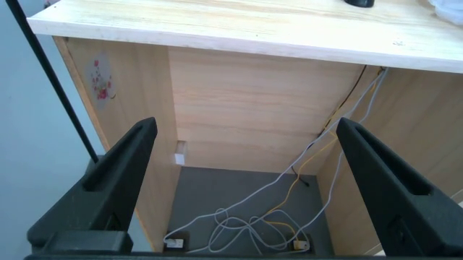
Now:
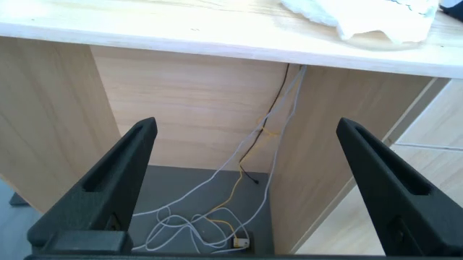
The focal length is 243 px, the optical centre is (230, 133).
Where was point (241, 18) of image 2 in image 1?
[427, 30]
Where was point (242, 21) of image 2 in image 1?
[434, 33]
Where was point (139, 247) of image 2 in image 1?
[202, 248]
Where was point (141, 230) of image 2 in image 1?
[203, 231]
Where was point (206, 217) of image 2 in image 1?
[263, 219]
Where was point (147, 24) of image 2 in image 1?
[368, 38]
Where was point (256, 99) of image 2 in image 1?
[322, 102]
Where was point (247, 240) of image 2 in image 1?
[306, 242]
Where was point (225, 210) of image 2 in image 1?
[280, 212]
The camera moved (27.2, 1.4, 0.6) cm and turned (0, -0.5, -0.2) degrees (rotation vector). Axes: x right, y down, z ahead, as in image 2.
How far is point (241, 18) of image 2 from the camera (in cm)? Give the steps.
Match in image 1: (427, 30)
Lens distortion: small
Without the rotation = (427, 30) rotated by (0, 0.5, 0.2) degrees = (431, 30)
Parallax in x = 431 - 241 = 190 px
Pixels from centre = 431 - 230 = 201 px
Depth = (focal length × move right - pixels from centre × move ahead) / parallax = (243 × 27.2 - 201 × 0.6) / 190 = (6609.6 - 120.6) / 190 = 6489 / 190 = 34.2 cm
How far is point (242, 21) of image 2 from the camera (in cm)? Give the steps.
Match in image 1: (434, 33)
Lens distortion: small
Without the rotation = (434, 33) rotated by (0, 0.5, 0.2) degrees = (438, 33)
Parallax in x = 438 - 242 = 196 px
Pixels from centre = 438 - 230 = 208 px
Depth = (focal length × move right - pixels from centre × move ahead) / parallax = (243 × 27.2 - 208 × 0.6) / 196 = (6609.6 - 124.8) / 196 = 6484.8 / 196 = 33.1 cm
